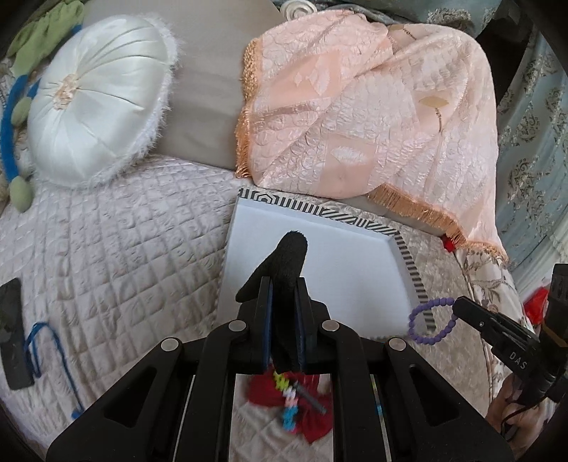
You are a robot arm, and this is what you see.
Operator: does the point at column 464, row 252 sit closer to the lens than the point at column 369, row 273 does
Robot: no
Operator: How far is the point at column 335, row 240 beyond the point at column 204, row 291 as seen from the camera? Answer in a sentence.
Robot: It's 12.8 cm farther away.
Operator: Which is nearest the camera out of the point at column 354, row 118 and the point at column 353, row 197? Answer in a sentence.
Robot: It looks like the point at column 354, row 118 is nearer.
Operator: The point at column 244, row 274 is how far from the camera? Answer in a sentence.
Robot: That's 28.0 cm.
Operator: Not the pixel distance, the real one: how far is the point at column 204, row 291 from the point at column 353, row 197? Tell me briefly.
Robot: Estimated: 36.2 cm.
